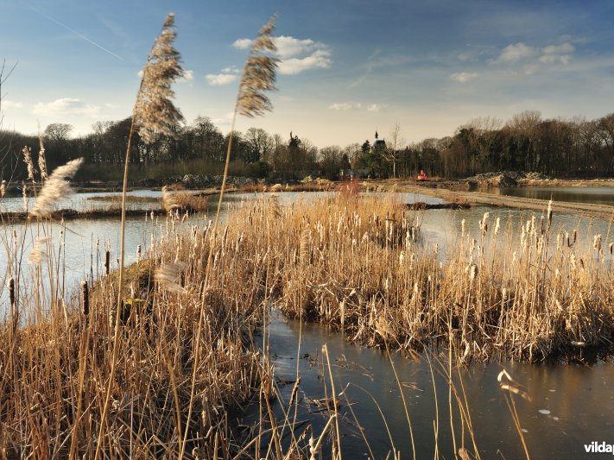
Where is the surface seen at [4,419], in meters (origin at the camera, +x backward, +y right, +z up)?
(-2.37, -1.67, -1.05)

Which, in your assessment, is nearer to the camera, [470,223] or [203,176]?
[470,223]

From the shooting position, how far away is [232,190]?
1029 inches

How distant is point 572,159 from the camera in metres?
47.4

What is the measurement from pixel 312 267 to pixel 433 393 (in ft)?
8.53

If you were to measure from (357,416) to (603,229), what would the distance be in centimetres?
850

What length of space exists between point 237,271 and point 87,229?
332 inches

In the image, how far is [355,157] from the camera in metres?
13.5

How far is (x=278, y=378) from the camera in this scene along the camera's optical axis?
132 inches

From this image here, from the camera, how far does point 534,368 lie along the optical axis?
3611 mm

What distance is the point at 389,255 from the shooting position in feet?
18.3

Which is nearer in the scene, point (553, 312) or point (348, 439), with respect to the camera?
point (348, 439)

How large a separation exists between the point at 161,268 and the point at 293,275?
3727 mm

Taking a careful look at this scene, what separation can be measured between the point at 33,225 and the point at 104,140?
29606 mm

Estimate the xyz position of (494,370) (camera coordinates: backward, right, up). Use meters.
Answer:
(-3.54, 1.53, -1.15)

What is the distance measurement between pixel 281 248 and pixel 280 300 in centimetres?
131

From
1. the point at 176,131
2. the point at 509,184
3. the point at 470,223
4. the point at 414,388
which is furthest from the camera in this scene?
the point at 509,184

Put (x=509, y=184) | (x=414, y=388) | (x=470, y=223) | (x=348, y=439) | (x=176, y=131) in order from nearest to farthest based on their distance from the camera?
(x=176, y=131) < (x=348, y=439) < (x=414, y=388) < (x=470, y=223) < (x=509, y=184)

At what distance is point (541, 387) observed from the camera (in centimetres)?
326

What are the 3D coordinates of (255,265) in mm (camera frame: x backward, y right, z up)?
(-5629, -677, -462)

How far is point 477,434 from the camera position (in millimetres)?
2656

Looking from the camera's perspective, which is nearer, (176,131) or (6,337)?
(176,131)

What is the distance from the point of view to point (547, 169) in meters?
47.1
